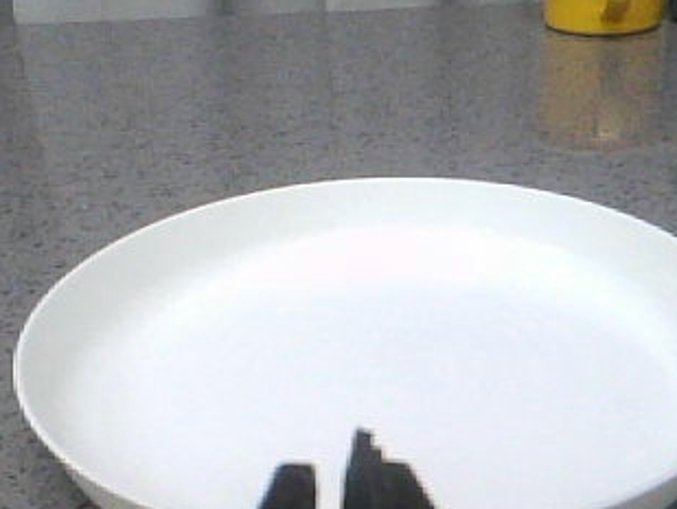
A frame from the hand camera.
1. does the surface at column 180, row 36 sit closer to the lens than the round white plate at column 391, row 354 does
(Y/N)
N
2. I'd like the distance from the camera to the surface at column 329, row 187. Roughly is fine.
About 36 centimetres from the camera.
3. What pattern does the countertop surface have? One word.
Speckled
4. Does the surface at column 669, row 14 sit beyond the 28 centimetres mark from the camera? (Y/N)
Y
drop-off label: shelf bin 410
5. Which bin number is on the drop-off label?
Shelf bin 410
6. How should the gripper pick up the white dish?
Pinch it by the raised rim and keep it level while lifting.
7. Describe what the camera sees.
An empty round white dish sits on a speckled grey countertop, with part of a yellow object at the top right and dark gripper tips at the bottom edge.
8. I want to know how far the surface at column 634, row 148 is from the camera. Roughly is fine.
It's roughly 44 centimetres from the lens.
